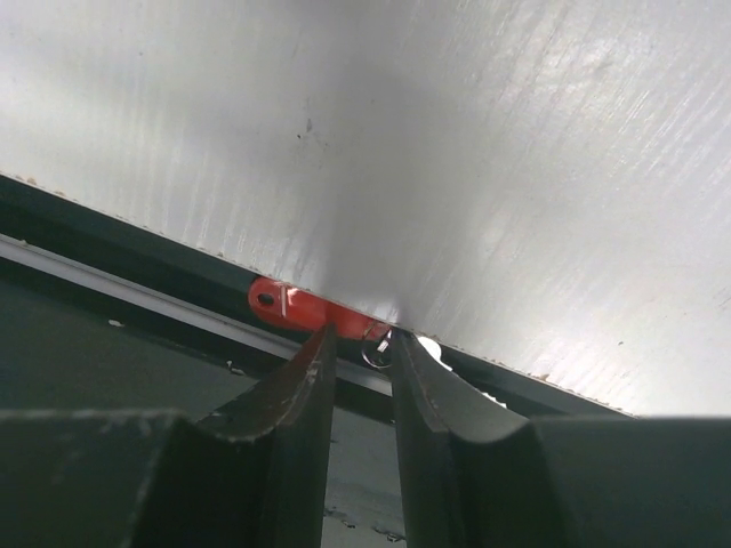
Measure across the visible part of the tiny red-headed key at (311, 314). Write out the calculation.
Physical size ≈ 4.1 cm
Opposite edges: (248, 294), (381, 338)
Apparent size = √((381 − 248)² + (338 − 294)²) = 140 px
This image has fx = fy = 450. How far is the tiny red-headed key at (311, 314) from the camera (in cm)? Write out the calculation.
Depth = focal length × physical size ÷ apparent size = 450 × 4.1 ÷ 140 = 13.2 cm
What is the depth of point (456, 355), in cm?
13.6
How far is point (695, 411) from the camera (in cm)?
13.9
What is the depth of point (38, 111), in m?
0.10
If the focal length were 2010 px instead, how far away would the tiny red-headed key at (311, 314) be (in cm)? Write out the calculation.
Depth = focal length × physical size ÷ apparent size = 2010 × 4.1 ÷ 140 = 58.9 cm
